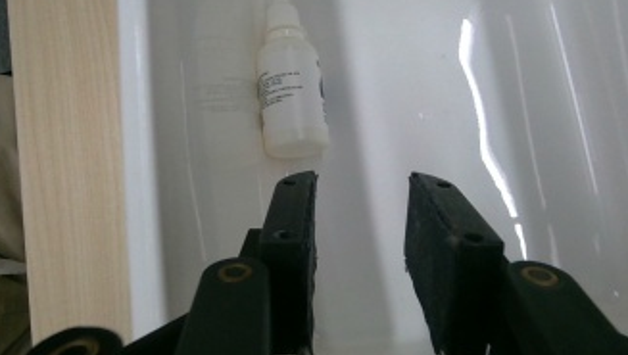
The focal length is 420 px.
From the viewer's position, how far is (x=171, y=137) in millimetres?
228

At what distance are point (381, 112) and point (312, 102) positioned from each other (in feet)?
0.134

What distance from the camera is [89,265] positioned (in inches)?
8.67

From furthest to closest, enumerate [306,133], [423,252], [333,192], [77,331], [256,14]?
1. [256,14]
2. [333,192]
3. [306,133]
4. [423,252]
5. [77,331]

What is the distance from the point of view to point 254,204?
218 mm

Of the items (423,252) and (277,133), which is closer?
(423,252)

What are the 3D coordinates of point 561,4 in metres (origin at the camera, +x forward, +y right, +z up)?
(0.209, 0.127, 0.088)

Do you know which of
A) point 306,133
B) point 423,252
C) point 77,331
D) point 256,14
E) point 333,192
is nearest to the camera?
point 77,331

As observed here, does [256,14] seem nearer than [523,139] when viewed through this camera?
No

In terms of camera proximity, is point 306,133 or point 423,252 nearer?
point 423,252

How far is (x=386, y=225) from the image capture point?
210mm

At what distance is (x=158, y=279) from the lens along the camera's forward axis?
0.709 feet

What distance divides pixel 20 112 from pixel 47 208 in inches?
2.33

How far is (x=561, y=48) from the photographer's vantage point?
8.26 inches

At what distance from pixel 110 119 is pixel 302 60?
0.375 feet

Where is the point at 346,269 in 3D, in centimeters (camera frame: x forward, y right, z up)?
(20.7, 1.6, -4.6)

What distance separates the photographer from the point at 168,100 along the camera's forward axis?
23.1 centimetres

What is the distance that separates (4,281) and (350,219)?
0.905 ft

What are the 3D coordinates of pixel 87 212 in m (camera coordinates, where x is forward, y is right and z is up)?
(0.225, -0.122, -0.019)

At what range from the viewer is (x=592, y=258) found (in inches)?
7.91

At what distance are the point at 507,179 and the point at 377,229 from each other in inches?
2.75

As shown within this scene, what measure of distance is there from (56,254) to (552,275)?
9.29 inches

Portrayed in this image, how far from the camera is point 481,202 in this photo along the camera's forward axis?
0.207m
